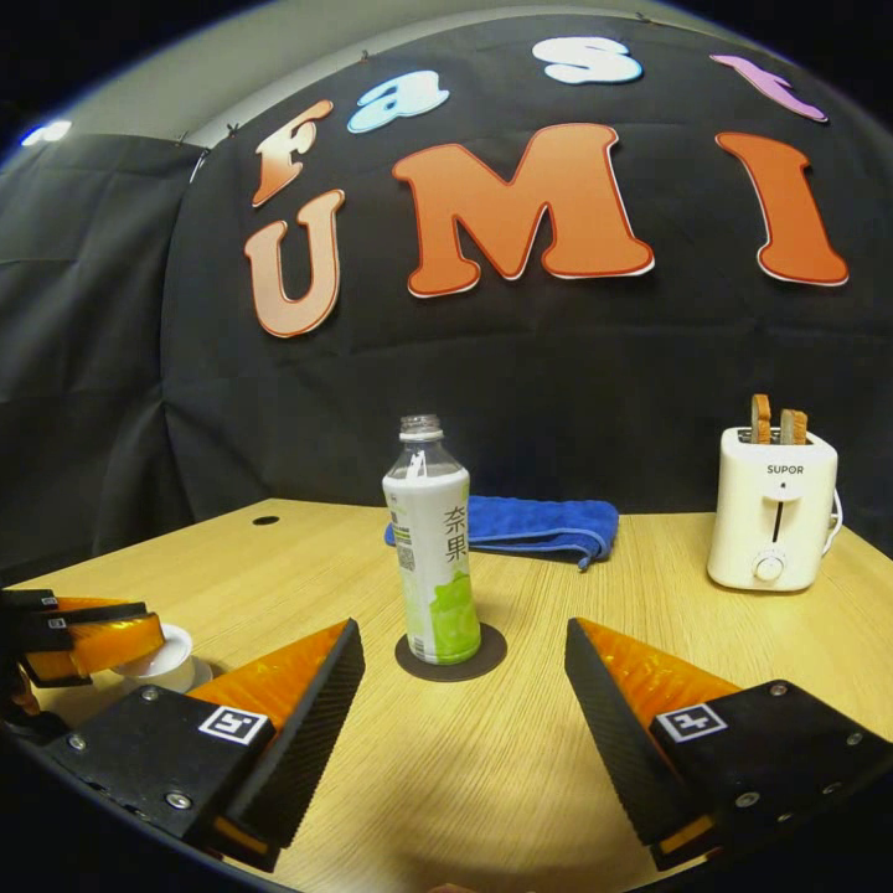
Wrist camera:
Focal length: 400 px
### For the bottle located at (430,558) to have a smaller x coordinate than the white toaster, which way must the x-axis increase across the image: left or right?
right

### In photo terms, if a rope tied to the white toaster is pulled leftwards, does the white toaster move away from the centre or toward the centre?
toward the centre

